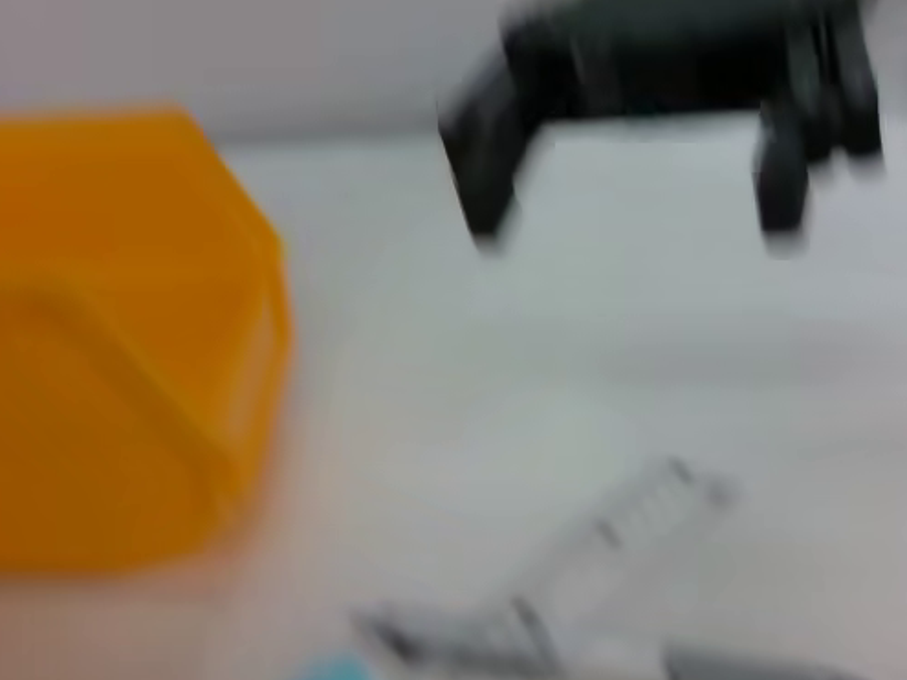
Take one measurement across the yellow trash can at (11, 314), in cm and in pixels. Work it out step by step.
True size ≈ 17.3 cm
Endpoints: (8, 120), (16, 573)
Size in pixels = √((16 − 8)² + (573 − 120)²) = 453 px
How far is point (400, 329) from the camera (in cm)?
50.4
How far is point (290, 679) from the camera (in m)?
0.332
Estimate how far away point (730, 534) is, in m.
0.363
